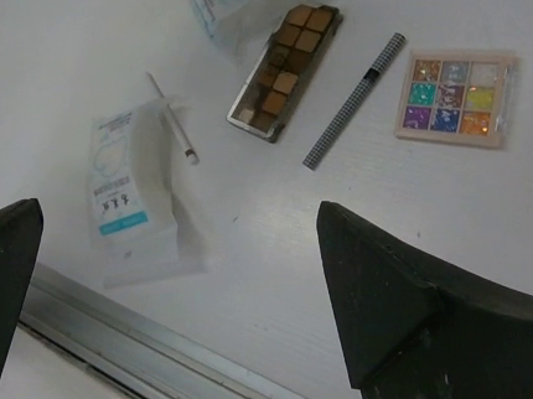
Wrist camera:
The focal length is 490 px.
Q: Work out how far the gripper fingertips are from the colour palette seen at (455, 98). Reply in plain English.
A: Straight-line range from the fingertips to the colour palette seen at (455, 98): 0.289 meters.
